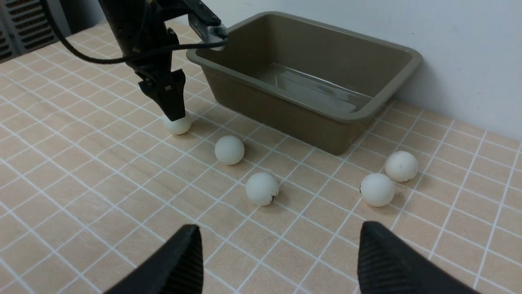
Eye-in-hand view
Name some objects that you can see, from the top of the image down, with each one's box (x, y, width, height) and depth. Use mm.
brown plastic bin: [187, 12, 235, 143], 657 mm
white ball: [215, 136, 30, 29], 484 mm
white ball: [385, 151, 33, 32], 455 mm
white ball: [246, 172, 33, 34], 430 mm
white ball: [359, 173, 36, 34], 427 mm

